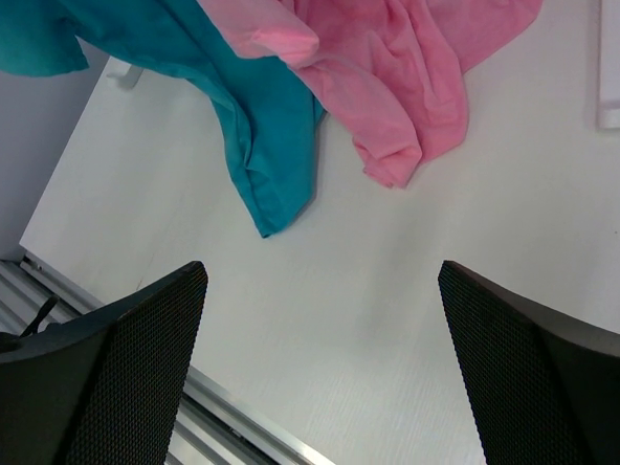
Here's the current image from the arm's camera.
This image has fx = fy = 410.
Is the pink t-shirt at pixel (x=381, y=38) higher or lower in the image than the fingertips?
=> higher
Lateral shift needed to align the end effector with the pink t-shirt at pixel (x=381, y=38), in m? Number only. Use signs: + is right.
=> 0.055
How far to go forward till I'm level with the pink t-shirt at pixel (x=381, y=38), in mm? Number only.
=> 284
